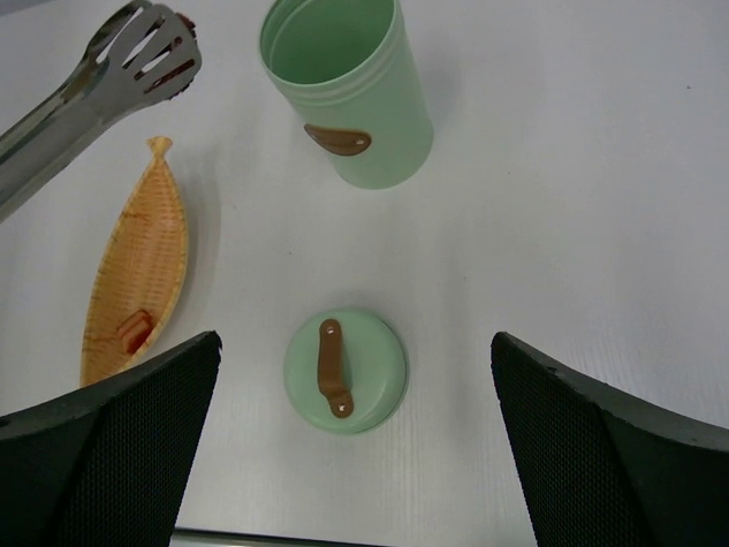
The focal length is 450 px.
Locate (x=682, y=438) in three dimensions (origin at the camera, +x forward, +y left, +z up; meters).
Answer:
(0.066, -0.047, -0.024)

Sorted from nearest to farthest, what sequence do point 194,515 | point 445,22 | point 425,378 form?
point 425,378
point 194,515
point 445,22

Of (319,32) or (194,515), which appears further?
(194,515)

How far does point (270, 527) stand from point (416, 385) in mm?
175

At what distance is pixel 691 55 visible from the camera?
386 millimetres

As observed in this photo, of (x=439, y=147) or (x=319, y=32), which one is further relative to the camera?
(x=439, y=147)

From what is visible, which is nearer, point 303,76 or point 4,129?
point 303,76

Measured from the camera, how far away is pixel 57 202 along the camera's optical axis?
562 millimetres

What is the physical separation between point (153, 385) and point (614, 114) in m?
0.425

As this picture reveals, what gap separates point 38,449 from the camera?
0.224ft

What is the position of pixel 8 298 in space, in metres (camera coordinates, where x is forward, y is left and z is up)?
(0.541, 0.434, -0.031)

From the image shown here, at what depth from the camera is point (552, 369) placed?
10.9cm

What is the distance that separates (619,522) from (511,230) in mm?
335

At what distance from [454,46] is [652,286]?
295 mm

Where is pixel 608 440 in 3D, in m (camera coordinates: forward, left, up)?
(0.077, -0.042, -0.029)

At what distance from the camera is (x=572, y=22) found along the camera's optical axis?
426 millimetres

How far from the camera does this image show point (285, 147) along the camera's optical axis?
0.482m

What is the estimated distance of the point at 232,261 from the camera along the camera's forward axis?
46.3 centimetres

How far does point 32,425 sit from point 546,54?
0.478m

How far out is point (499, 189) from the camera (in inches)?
15.85

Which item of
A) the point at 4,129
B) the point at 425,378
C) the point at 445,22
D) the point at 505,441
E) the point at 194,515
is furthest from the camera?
the point at 4,129

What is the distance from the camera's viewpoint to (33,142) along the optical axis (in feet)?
0.741

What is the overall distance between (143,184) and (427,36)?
0.336 metres
